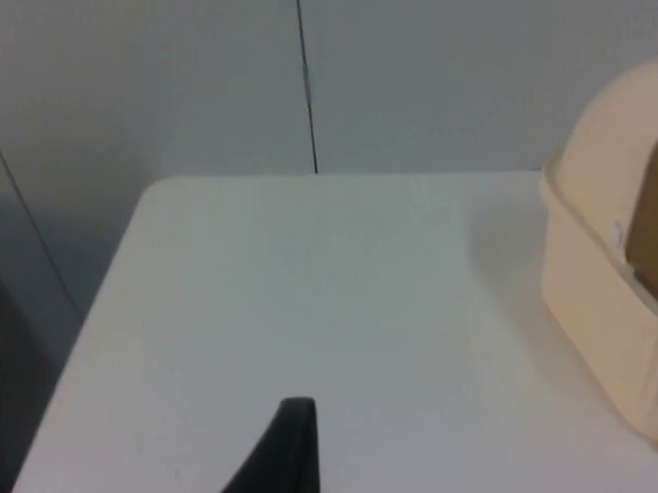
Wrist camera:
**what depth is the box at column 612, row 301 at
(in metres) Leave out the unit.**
0.493

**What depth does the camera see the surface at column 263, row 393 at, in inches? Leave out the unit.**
22.6

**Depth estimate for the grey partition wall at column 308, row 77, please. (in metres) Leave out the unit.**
0.742

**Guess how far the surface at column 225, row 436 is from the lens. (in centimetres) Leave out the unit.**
54.1

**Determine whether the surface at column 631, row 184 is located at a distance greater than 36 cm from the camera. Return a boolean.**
True

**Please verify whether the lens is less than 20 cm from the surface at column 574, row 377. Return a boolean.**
False

